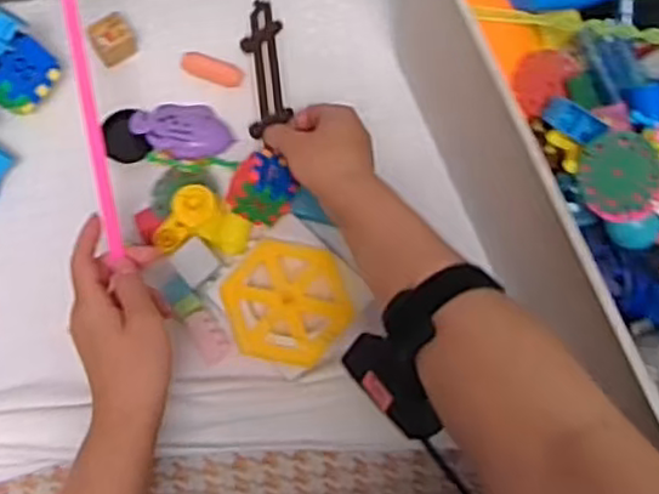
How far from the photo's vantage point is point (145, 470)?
0.467m

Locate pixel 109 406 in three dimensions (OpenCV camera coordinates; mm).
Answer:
(-130, 94, 473)

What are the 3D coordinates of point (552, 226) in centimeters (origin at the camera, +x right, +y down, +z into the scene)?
(13.2, -1.3, 50.0)

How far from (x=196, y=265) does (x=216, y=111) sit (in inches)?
5.49

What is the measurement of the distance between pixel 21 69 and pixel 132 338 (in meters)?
0.263

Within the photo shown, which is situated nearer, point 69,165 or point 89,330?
point 89,330

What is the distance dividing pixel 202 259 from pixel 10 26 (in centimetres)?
22.8

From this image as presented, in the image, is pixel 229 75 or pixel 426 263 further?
pixel 229 75

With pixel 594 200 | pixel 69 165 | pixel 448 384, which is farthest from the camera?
pixel 69 165

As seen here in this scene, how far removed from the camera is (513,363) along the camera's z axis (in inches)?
16.69

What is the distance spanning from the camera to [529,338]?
0.424m

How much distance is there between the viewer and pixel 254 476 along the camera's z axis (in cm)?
61.2

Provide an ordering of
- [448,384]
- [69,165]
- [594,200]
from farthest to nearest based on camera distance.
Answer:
1. [69,165]
2. [594,200]
3. [448,384]

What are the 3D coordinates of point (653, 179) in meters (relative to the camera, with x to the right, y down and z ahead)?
(0.201, -0.044, 0.529)

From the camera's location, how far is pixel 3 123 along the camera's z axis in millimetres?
642

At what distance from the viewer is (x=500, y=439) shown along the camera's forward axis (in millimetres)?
428

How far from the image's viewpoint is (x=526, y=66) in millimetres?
577

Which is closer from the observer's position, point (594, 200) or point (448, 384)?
point (448, 384)

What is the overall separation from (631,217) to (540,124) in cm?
8.5

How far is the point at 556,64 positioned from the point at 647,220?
4.84 inches

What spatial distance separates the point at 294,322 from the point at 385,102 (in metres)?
0.205

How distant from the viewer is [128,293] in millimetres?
507

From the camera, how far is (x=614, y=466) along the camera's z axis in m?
0.384
